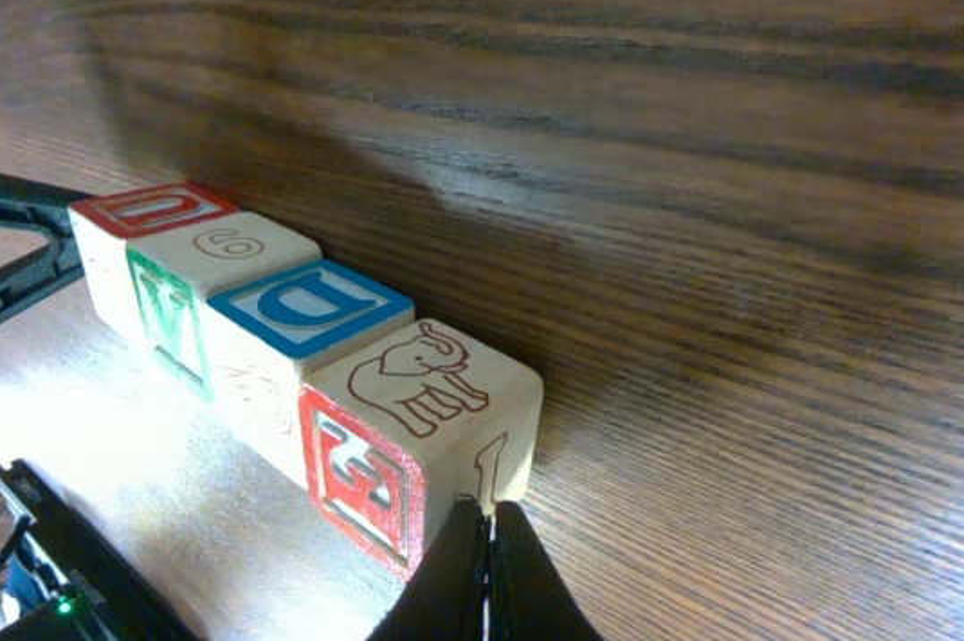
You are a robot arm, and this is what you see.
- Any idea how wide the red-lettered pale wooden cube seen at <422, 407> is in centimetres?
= 3.1
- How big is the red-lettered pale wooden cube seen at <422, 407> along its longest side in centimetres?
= 4.4
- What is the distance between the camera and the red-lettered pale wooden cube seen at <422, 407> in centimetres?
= 9.1
